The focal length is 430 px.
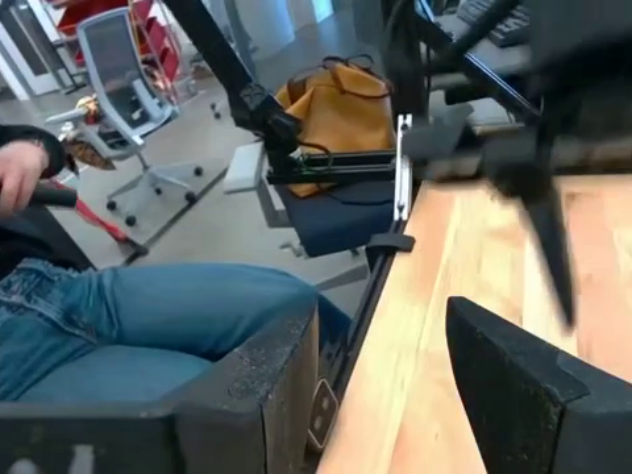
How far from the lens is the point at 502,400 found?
7.5cm

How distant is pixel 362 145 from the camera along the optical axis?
4.223ft

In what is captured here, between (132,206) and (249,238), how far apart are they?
41.01 inches

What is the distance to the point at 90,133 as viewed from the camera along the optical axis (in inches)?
97.37

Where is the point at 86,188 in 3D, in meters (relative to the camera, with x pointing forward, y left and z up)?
(3.210, 1.661, 0.349)

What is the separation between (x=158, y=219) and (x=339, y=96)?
69.25 inches

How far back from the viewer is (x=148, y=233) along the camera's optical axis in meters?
2.537

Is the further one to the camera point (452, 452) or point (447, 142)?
point (452, 452)

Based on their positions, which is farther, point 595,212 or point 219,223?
point 219,223

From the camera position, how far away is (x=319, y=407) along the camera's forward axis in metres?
0.343

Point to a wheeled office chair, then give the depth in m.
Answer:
[120, 59], 2.500 m

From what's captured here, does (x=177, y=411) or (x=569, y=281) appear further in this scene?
(x=569, y=281)

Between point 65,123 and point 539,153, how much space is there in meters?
3.120

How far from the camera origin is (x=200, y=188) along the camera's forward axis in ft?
9.479

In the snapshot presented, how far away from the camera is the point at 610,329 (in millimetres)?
364

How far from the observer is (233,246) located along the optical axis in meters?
2.207

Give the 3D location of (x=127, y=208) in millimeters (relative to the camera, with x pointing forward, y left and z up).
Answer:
(2790, 1191, 180)

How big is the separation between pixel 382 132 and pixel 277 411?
4.207 feet
